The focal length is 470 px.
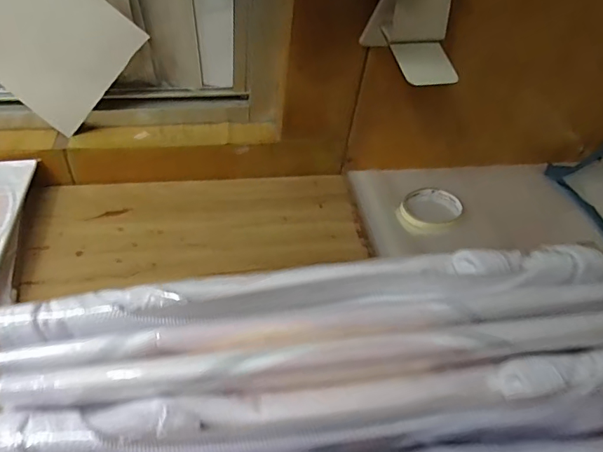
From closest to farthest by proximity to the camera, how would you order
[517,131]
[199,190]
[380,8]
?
1. [380,8]
2. [199,190]
3. [517,131]

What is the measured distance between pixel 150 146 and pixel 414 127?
38.3 centimetres

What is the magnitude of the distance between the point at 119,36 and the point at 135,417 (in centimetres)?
48.8

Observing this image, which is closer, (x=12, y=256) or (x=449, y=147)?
(x=12, y=256)

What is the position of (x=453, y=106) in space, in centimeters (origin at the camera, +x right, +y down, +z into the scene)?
(21.0, -16.8, 66.2)

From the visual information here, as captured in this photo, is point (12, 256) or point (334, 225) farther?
point (334, 225)

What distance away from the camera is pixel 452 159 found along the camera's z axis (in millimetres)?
757

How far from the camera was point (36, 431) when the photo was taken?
14.7 centimetres

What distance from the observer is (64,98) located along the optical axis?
1.975 ft

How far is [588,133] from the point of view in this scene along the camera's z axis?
798 mm

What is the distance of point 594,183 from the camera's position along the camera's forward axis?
31.67 inches

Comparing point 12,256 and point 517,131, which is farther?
point 517,131

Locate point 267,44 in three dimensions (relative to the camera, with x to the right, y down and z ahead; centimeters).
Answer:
(-4.6, -24.5, 61.3)

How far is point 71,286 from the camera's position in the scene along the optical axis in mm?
554

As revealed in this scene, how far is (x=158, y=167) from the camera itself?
2.176ft

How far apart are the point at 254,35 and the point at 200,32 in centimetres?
7.3

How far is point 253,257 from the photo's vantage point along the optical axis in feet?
2.007

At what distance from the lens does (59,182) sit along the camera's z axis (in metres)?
0.644

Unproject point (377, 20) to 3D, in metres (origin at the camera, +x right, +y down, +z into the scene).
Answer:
(0.086, -0.236, 0.530)

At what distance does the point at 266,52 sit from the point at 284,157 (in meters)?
0.154

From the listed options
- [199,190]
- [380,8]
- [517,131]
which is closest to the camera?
[380,8]

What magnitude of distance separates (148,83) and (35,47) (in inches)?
5.80

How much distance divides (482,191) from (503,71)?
0.567 ft
